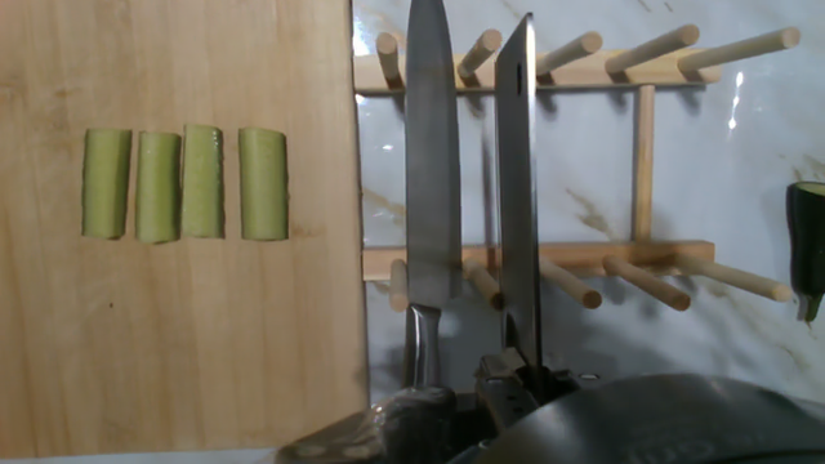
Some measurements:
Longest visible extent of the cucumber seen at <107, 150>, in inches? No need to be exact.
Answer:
Approx. 2 in
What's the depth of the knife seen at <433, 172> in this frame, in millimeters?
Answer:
Approx. 323 mm
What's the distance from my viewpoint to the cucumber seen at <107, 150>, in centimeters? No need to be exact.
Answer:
Approx. 32 cm
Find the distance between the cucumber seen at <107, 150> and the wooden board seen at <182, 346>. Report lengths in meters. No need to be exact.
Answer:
Approx. 0.12 m
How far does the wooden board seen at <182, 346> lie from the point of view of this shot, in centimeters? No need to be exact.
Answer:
Approx. 35 cm
